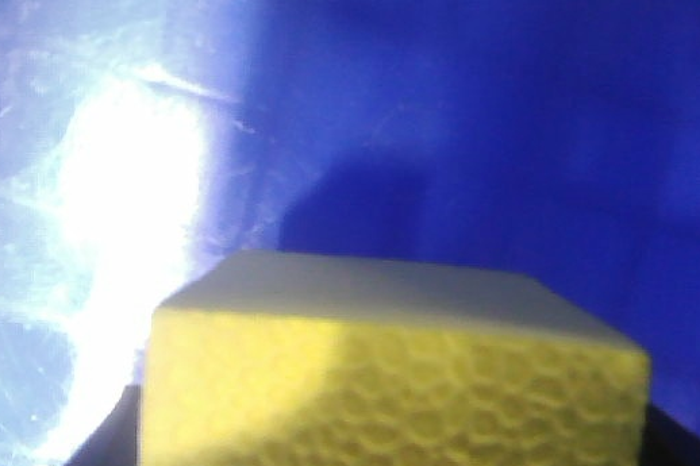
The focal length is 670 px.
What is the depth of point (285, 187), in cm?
15.2
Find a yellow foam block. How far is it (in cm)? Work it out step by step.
Location: (364, 426)
Edges: (142, 421), (640, 432)
Size in pixels = √((640 - 142)² + (432 - 421)²) = 498 px
True size ≈ 5.7 cm
Depth = focal length × true size / size in pixels = 670 × 5.7 / 498 = 7.7 cm
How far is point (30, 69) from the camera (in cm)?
15.1
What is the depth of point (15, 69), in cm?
15.0
